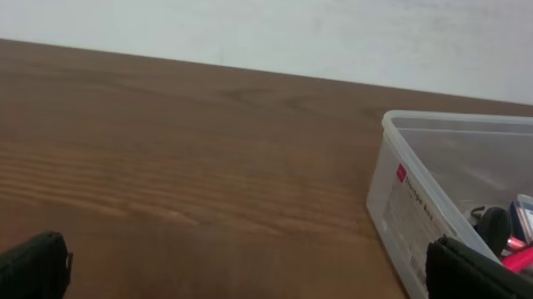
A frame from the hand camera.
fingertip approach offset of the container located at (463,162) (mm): 240
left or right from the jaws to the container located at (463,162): right
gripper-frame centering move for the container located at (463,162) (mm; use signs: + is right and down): 211, 121
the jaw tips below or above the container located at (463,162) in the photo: below
